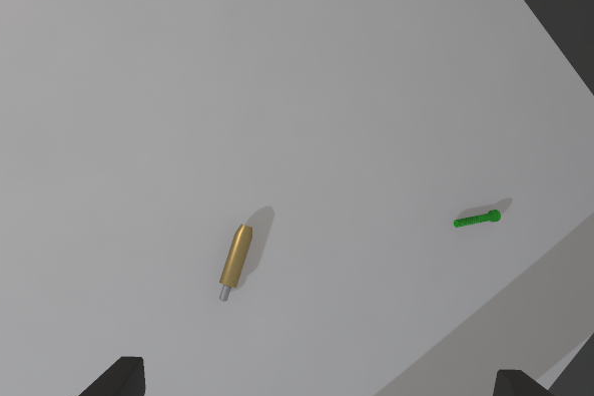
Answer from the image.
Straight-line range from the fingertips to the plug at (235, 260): 16.5 cm.
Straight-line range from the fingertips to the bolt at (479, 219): 25.3 cm.
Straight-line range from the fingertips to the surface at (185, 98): 21.5 cm.
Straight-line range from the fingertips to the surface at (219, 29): 24.2 cm.
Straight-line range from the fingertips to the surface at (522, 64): 32.8 cm.
